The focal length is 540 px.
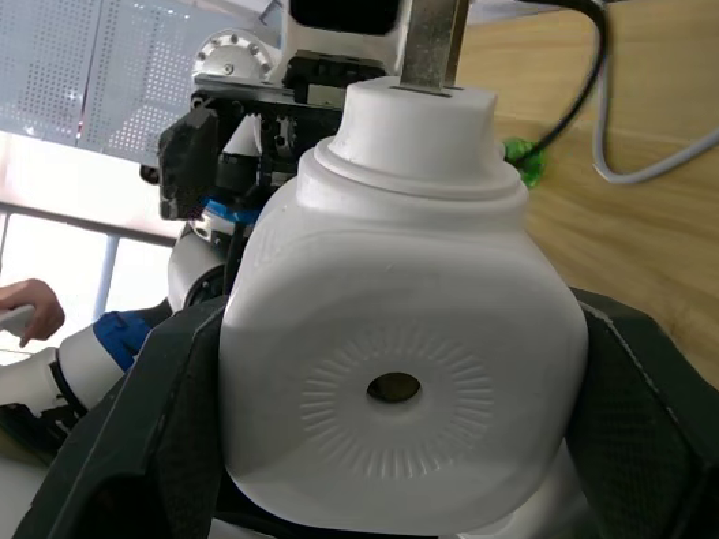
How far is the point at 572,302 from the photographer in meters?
0.079

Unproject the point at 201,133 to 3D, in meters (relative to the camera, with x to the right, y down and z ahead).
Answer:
(-0.050, -0.042, 0.163)

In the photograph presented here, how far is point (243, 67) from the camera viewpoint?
0.911 ft

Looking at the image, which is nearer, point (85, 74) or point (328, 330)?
point (328, 330)

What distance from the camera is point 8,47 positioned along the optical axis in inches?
41.88

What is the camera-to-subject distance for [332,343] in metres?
0.077

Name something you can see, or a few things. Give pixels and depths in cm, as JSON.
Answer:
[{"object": "heater", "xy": [403, 359], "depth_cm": 8.0}]

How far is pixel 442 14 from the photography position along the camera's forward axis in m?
0.078

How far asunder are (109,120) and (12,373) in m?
1.004

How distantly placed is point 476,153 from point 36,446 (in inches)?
13.36

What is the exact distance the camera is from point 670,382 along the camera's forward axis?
0.068 metres

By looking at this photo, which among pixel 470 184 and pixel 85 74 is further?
pixel 85 74

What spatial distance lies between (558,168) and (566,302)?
39.4 centimetres

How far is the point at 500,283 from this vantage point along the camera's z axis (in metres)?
0.074

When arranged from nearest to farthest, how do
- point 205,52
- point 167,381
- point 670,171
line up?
point 167,381
point 205,52
point 670,171

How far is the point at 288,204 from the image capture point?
89 mm

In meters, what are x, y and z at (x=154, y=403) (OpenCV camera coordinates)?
(-0.025, 0.017, 0.065)
